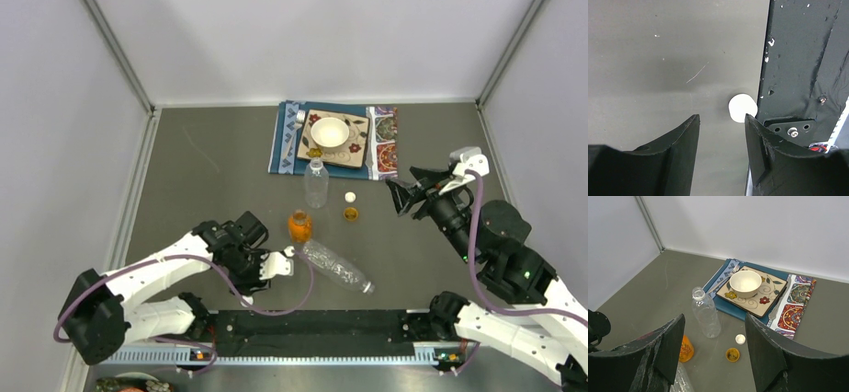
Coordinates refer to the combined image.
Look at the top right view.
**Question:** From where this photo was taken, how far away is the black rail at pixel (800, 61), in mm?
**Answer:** The camera is separated from the black rail at pixel (800, 61) by 167 mm.

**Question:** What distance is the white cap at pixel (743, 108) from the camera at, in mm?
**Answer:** The estimated depth of the white cap at pixel (743, 108) from the camera is 174 mm.

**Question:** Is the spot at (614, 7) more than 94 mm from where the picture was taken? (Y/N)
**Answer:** Y

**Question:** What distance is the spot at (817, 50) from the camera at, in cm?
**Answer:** The distance between the lens and the spot at (817, 50) is 16.3 cm.

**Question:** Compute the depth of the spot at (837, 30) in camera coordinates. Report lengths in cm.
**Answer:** The depth of the spot at (837, 30) is 15.4 cm.

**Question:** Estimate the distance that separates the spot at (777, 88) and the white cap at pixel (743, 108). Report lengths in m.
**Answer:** The spot at (777, 88) and the white cap at pixel (743, 108) are 0.047 m apart.

